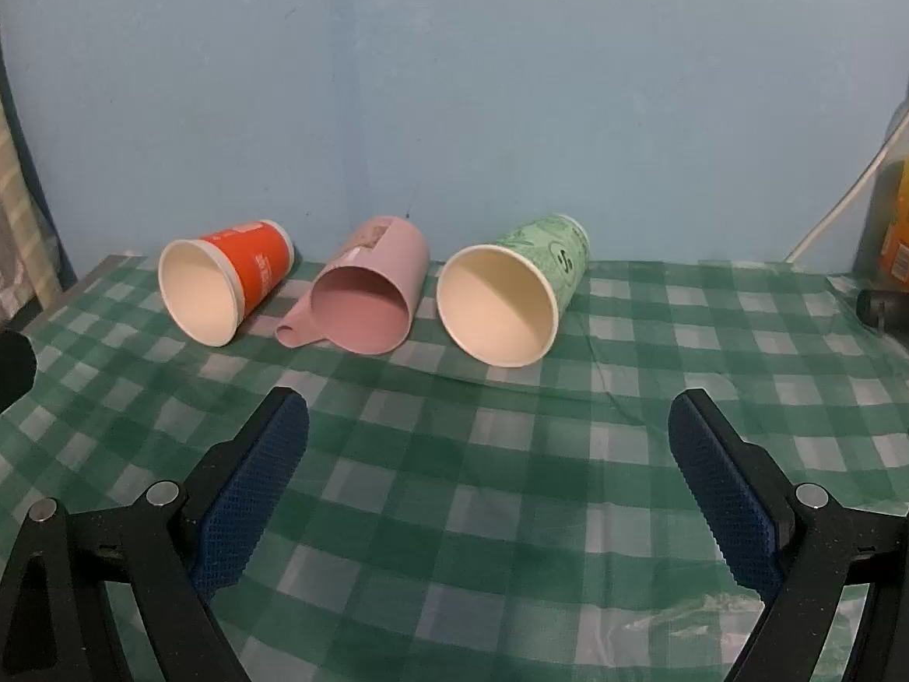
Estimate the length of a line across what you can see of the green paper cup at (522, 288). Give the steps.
True span ≈ 7.9 cm
Edges: (452, 257), (565, 307)
Span in the image = √((565 − 452)² + (307 − 257)²) = 124 px
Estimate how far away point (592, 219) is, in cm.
41.9
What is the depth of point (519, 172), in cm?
40.3
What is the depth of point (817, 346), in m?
0.319
